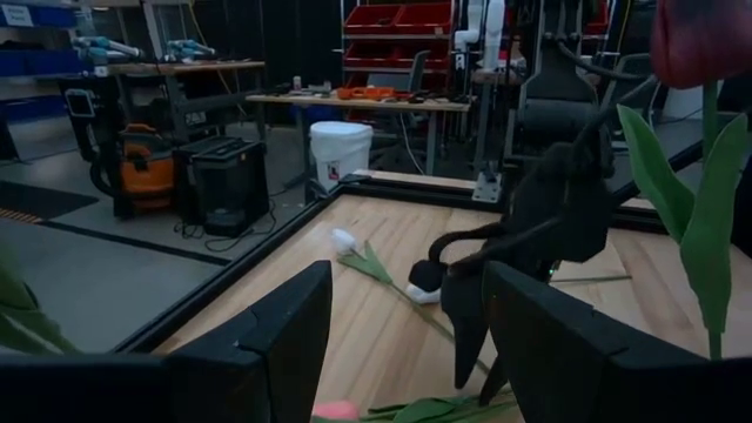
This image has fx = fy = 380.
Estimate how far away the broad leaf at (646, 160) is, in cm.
18.1
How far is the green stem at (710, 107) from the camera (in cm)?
15.6
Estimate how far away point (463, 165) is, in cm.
334.6
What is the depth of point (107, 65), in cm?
314.4
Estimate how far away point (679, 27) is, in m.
0.152
